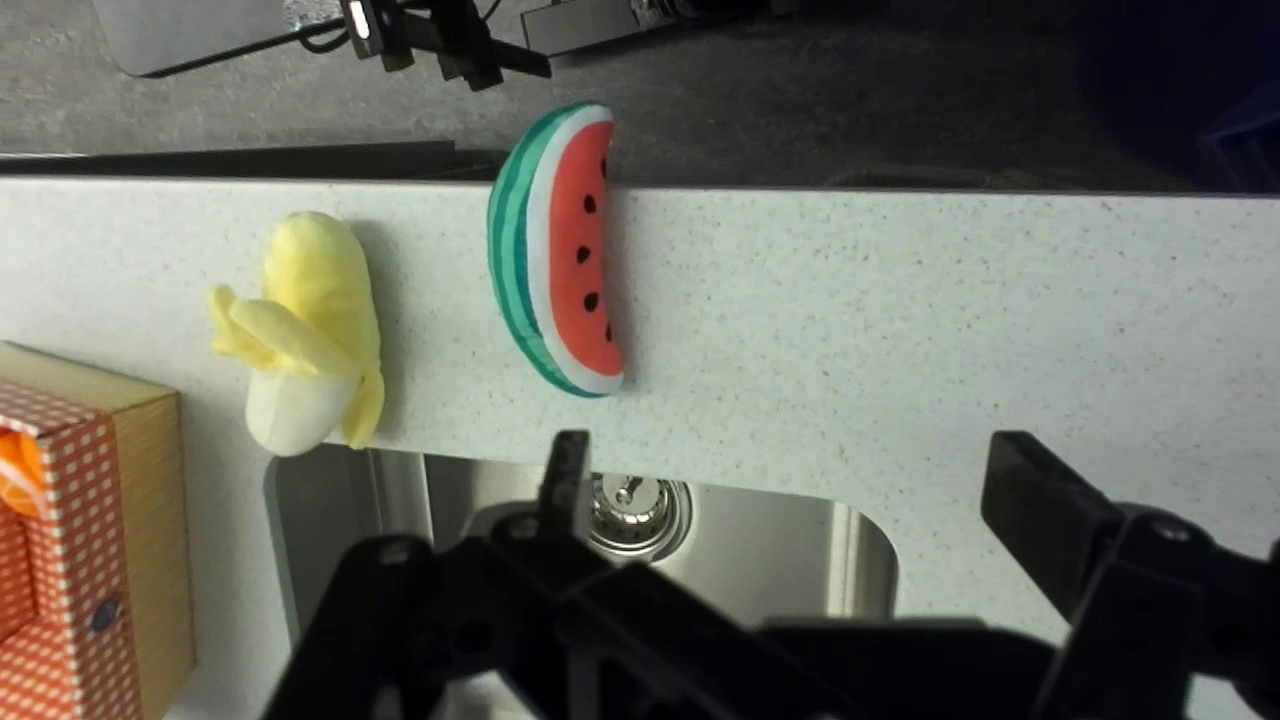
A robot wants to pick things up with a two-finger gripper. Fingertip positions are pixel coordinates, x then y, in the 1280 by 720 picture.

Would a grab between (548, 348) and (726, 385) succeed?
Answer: No

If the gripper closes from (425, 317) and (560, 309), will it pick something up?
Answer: No

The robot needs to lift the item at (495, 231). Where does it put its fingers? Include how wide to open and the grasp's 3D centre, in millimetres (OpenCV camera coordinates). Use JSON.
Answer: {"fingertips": [[479, 263], [639, 283]], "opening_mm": 79, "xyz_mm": [-40, -42, 342]}

